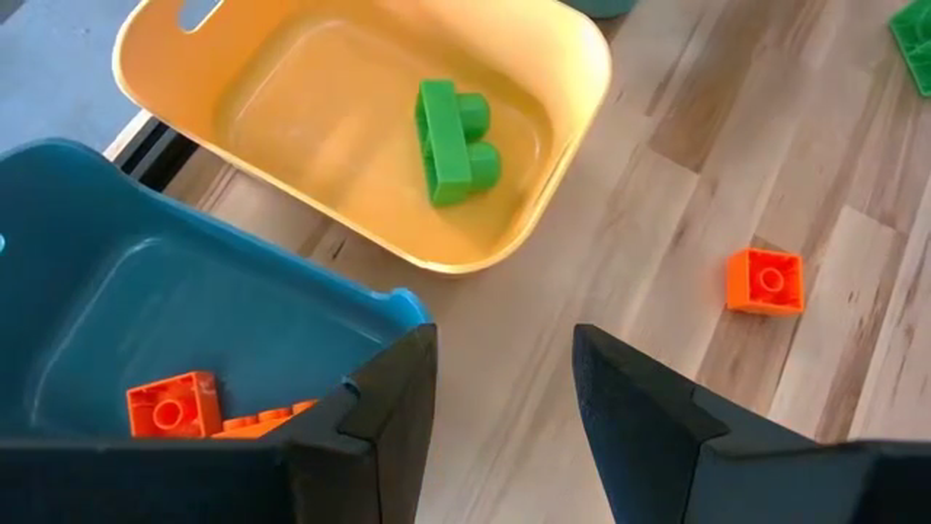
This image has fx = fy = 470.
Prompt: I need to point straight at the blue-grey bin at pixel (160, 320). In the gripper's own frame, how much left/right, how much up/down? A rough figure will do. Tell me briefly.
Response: It's 18 centimetres left and 6 centimetres down.

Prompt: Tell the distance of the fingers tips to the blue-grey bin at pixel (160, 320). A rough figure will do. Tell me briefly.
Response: It measures 23 centimetres.

